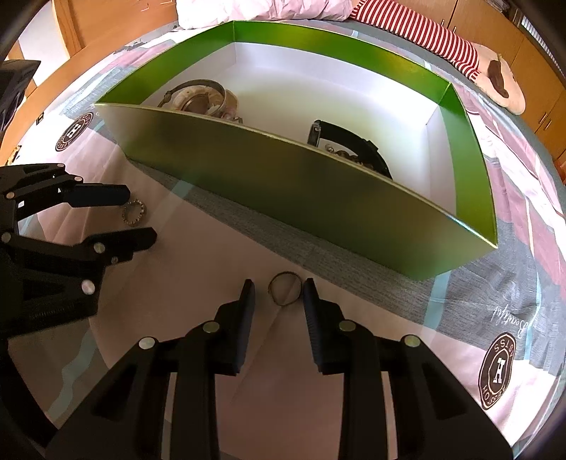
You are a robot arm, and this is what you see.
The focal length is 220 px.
**Question:** What's the straight distance from the point at [282, 164] over to the point at [97, 253]?
(A) 10.2 cm
(B) 4.4 cm
(C) 6.7 cm
(D) 2.9 cm
**Answer:** (A)

**Question:** Depth ordering question: the point at [97, 253] in front of the point at [234, 109] relative to the camera?
(A) No
(B) Yes
**Answer:** (B)

**Question:** Compute the depth of the point at [464, 239] in camera coordinates.
(A) 7.3 cm
(B) 10.8 cm
(C) 4.9 cm
**Answer:** (A)

**Question:** Checking: how far is the point at [226, 394] from my camera right now?
(A) 4.6 cm
(B) 9.9 cm
(C) 1.0 cm
(D) 2.1 cm
**Answer:** (B)

**Question:** Is the point at [300, 176] in excess of 20 cm from the lens?
(A) Yes
(B) No
**Answer:** (B)

**Question:** How far back from the lens is the point at [296, 349]?
(A) 4.5 cm
(B) 11.3 cm
(C) 7.1 cm
(D) 2.8 cm
**Answer:** (B)

**Question:** Depth of the point at [282, 164] from the viewer?
(A) 9.2 cm
(B) 18.9 cm
**Answer:** (A)

**Question:** What's the straight distance from the point at [464, 239] over to the point at [234, 109]?
(A) 8.9 cm
(B) 4.5 cm
(C) 17.7 cm
**Answer:** (C)

